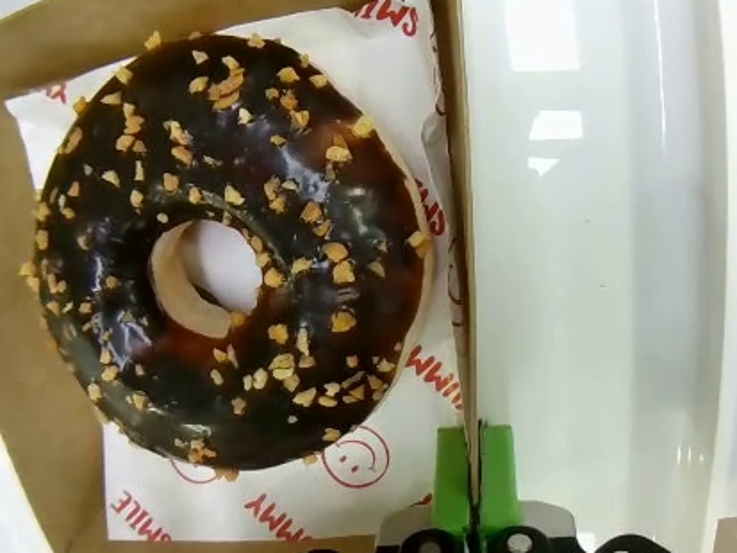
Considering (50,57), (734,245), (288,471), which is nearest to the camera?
(734,245)

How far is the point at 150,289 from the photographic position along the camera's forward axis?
135 millimetres

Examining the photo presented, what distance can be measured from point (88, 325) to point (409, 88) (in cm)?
8.8

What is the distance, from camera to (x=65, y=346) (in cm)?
13.6

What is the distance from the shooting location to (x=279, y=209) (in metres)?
0.12

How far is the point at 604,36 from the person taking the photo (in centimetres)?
13.0

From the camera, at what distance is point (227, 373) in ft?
0.42

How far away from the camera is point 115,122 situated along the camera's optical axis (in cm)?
12.5

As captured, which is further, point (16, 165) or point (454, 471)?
point (16, 165)

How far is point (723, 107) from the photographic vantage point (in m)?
0.12

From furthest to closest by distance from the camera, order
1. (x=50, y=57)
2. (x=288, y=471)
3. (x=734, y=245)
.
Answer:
1. (x=288, y=471)
2. (x=50, y=57)
3. (x=734, y=245)

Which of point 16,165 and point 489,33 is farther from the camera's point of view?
point 16,165

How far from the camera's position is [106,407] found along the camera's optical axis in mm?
138

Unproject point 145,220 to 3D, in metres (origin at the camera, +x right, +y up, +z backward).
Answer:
(-0.046, 0.011, -0.128)

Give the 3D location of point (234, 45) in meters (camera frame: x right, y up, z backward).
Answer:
(-0.028, 0.047, -0.124)

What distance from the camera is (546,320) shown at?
151 mm

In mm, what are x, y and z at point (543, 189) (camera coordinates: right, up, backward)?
(40, 20, -143)

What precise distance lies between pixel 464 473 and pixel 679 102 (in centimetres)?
9.3

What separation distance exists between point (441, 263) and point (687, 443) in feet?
0.26

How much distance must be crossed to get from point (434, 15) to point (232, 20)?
0.152ft

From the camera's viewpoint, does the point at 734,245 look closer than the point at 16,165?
Yes

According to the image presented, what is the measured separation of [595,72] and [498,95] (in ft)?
0.07

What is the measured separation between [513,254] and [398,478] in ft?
0.22
